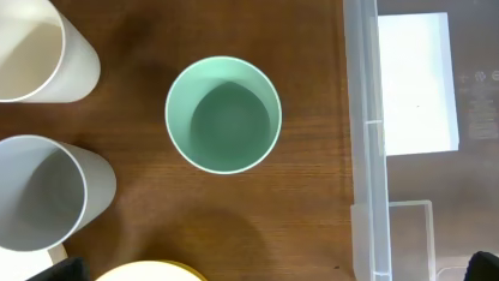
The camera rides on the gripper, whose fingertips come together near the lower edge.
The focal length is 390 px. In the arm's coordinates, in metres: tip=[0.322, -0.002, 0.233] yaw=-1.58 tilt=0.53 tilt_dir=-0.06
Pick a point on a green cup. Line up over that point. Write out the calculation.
Green cup: pixel (223, 115)
Spot straight below the gripper: (272, 197)
Gap right in the image ≈ -0.043 m
Gap up in the image ≈ 0.070 m
Image right, in the arm's axes = (cos(yaw), sin(yaw)) = (cos(-1.58), sin(-1.58)) = (-0.009, -1.000)
Image up, in the arm's axes = (-sin(yaw), cos(yaw)) = (1.000, -0.009)
Move = gap right × image right + gap up × image up = -0.043 × (-0.009, -1.000) + 0.070 × (1.000, -0.009) = (0.070, 0.042) m
Target = tip + move = (0.322, -0.002) + (0.070, 0.042) = (0.392, 0.040) m
Distance to move = √(0.070² + 0.042²) = 0.082 m
Lined up to begin with (within 0.02 m)? 0.082 ≥ 0.02, so no
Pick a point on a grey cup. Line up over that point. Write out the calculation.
Grey cup: pixel (31, 191)
Spot straight below the gripper: (272, 197)
Gap right in the image ≈ -0.190 m
Gap up in the image ≈ 0.004 m
Image right, in the arm's axes = (cos(yaw), sin(yaw)) = (cos(-1.58), sin(-1.58)) = (-0.009, -1.000)
Image up, in the arm's axes = (-sin(yaw), cos(yaw)) = (1.000, -0.009)
Move = gap right × image right + gap up × image up = -0.190 × (-0.009, -1.000) + 0.004 × (1.000, -0.009) = (0.006, 0.190) m
Target = tip + move = (0.322, -0.002) + (0.006, 0.190) = (0.328, 0.188) m
Distance to move = √(0.006² + 0.190²) = 0.190 m
Lined up to begin with (within 0.02 m)? 0.190 ≥ 0.02, so no
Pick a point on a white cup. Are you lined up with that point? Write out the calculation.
White cup: pixel (12, 41)
Spot straight below the gripper: (272, 197)
Gap right in the image ≈ -0.203 m
Gap up in the image ≈ 0.121 m
Image right, in the arm's axes = (cos(yaw), sin(yaw)) = (cos(-1.58), sin(-1.58)) = (-0.009, -1.000)
Image up, in the arm's axes = (-sin(yaw), cos(yaw)) = (1.000, -0.009)
Move = gap right × image right + gap up × image up = -0.203 × (-0.009, -1.000) + 0.121 × (1.000, -0.009) = (0.123, 0.202) m
Target = tip + move = (0.322, -0.002) + (0.123, 0.202) = (0.445, 0.200) m
Distance to move = √(0.123² + 0.202²) = 0.237 m
Lined up (within 0.02 m)? 0.237 ≥ 0.02, so no
